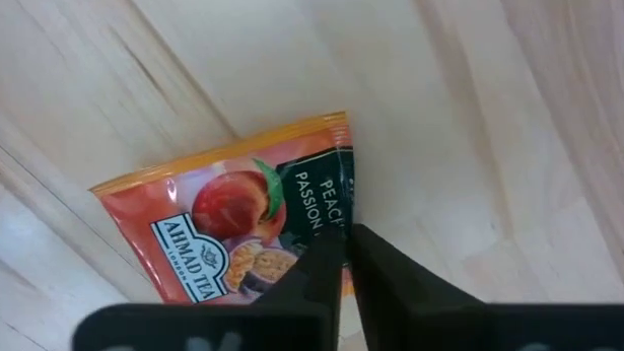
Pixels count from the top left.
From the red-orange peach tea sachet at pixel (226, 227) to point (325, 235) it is 2.8 cm.
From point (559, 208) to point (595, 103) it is 3.0 cm.
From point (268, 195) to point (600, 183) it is 9.7 cm.
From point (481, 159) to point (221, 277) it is 8.4 cm.
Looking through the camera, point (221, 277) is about 10.1 cm away.
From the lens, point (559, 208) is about 9.6 cm away.
